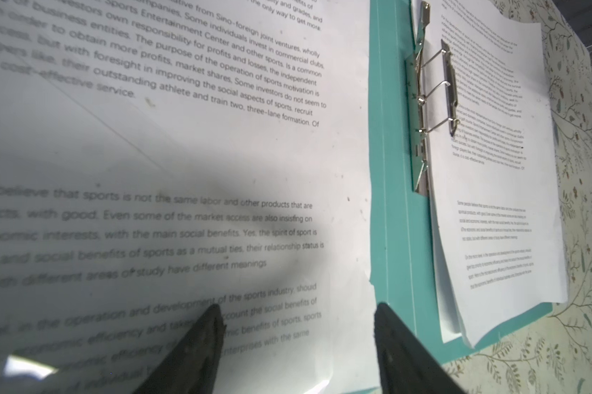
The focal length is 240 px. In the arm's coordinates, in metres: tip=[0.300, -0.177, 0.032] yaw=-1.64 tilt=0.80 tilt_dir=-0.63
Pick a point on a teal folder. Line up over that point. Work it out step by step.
Teal folder: pixel (402, 272)
Spot straight below the gripper: (276, 307)
Gap right in the picture ≈ 0.086 m
Gap up in the picture ≈ 0.008 m
Picture right, in the arm's axes = (cos(yaw), sin(yaw)) = (cos(-1.64), sin(-1.64)) = (-0.069, -0.998)
Picture up, in the arm's axes = (-sin(yaw), cos(yaw)) = (0.998, -0.069)
Move = gap right * picture right + gap up * picture up = 0.086 * (-0.069, -0.998) + 0.008 * (0.998, -0.069) = (0.002, -0.086) m
Goal = tip + move = (0.300, -0.177) + (0.002, -0.086) = (0.302, -0.263) m
Distance to move = sqrt(0.002^2 + (-0.086)^2) = 0.086 m
Lined up to begin with (within 0.02 m)? 0.086 >= 0.02, so no
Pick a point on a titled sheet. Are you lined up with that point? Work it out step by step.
Titled sheet: pixel (492, 167)
Spot straight below the gripper: (276, 307)
Gap right in the picture ≈ 0.219 m
Gap up in the picture ≈ 0.086 m
Picture right, in the arm's axes = (cos(yaw), sin(yaw)) = (cos(-1.64), sin(-1.64)) = (-0.069, -0.998)
Picture up, in the arm's axes = (-sin(yaw), cos(yaw)) = (0.998, -0.069)
Move = gap right * picture right + gap up * picture up = 0.219 * (-0.069, -0.998) + 0.086 * (0.998, -0.069) = (0.071, -0.224) m
Goal = tip + move = (0.300, -0.177) + (0.071, -0.224) = (0.371, -0.401) m
Distance to move = sqrt(0.071^2 + (-0.224)^2) = 0.235 m
Lined up (within 0.02 m)? 0.235 >= 0.02, so no
